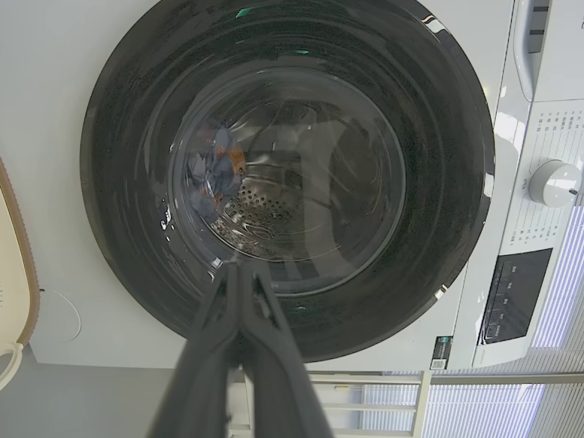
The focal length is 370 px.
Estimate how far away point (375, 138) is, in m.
0.41
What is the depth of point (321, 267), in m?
0.47
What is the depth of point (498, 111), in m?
0.36
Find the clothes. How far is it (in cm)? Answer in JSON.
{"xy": [214, 170], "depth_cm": 53.2}
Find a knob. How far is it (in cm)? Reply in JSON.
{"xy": [551, 182], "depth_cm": 39.3}
